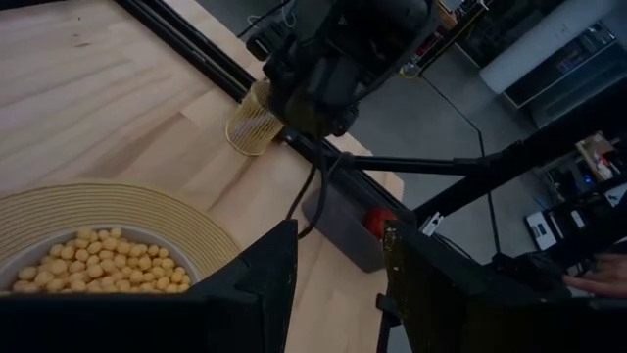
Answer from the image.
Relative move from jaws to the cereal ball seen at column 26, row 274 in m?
left by 0.247 m, down by 0.105 m, forward by 0.118 m
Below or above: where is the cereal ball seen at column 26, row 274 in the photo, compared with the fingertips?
below
